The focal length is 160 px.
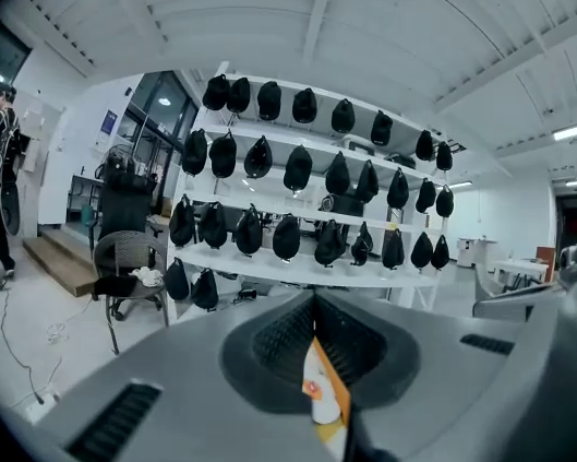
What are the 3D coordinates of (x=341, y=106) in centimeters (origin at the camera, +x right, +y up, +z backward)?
(32.4, 79.4, -83.8)

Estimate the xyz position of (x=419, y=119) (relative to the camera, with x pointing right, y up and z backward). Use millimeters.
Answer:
(1822, 1552, -1564)

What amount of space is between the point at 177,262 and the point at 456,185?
6081 mm

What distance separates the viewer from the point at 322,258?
903mm

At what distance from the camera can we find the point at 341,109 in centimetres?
83.1

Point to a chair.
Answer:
(125,259)

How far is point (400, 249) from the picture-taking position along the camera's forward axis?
0.933 metres

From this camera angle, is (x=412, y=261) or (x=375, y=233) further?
(x=375, y=233)

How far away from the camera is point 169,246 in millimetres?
907

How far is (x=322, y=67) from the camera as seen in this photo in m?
1.329

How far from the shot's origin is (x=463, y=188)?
308.4 cm

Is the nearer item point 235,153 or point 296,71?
point 235,153

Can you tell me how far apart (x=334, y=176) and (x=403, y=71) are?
6.179 ft

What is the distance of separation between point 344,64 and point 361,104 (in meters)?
1.107

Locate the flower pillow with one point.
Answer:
(319,390)

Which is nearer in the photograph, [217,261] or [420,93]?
[217,261]

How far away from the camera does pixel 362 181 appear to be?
35.18 inches

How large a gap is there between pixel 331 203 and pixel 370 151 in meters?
0.531

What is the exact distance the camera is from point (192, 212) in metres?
0.878
